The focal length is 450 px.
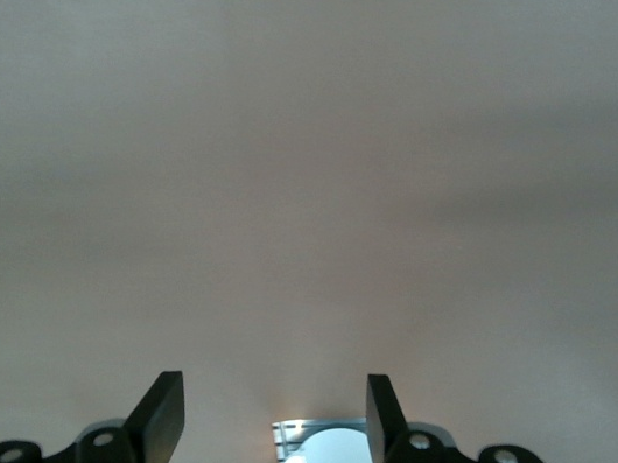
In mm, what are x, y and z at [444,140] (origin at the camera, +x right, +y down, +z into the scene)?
(169, -113, 561)

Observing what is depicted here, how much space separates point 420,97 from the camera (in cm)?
54.1

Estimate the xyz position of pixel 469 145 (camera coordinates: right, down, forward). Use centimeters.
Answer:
(20.0, -10.8, 56.2)

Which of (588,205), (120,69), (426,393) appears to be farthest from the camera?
(426,393)

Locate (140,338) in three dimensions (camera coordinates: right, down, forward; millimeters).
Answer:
(-263, 167, 701)

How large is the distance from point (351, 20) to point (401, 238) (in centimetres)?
28.3

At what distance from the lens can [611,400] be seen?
72.2cm

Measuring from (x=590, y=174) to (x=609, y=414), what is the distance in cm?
42.7

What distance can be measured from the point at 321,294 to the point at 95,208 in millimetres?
337

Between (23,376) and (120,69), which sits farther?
(23,376)

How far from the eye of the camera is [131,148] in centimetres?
57.7

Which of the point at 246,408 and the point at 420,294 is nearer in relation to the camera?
the point at 420,294

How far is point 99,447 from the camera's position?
0.109 metres

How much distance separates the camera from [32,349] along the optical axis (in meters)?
0.717

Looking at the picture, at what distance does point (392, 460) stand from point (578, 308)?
2.184ft

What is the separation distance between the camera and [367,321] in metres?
0.674

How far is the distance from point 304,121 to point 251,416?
500 millimetres

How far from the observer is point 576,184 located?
57.9cm

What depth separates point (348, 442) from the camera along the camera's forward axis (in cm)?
71.5

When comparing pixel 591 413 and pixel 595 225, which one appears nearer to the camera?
pixel 595 225

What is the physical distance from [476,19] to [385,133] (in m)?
0.161

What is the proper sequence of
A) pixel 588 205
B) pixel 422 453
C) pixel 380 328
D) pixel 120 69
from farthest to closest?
pixel 380 328
pixel 588 205
pixel 120 69
pixel 422 453

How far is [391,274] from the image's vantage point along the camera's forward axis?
641mm
